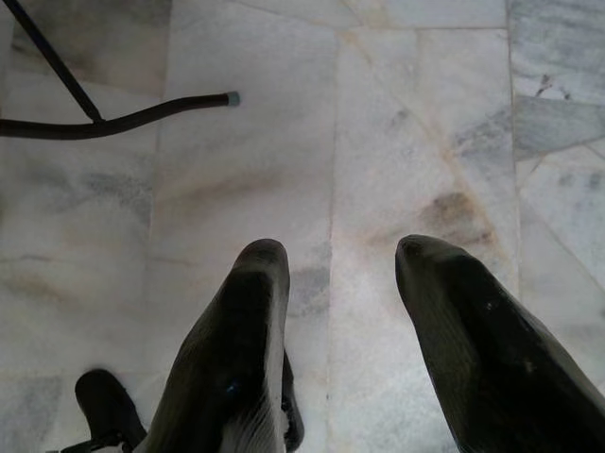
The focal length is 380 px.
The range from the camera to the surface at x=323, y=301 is 64.3 centimetres.
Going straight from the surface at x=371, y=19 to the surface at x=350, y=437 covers 75.2 centimetres.
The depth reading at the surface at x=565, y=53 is 73.0 centimetres.
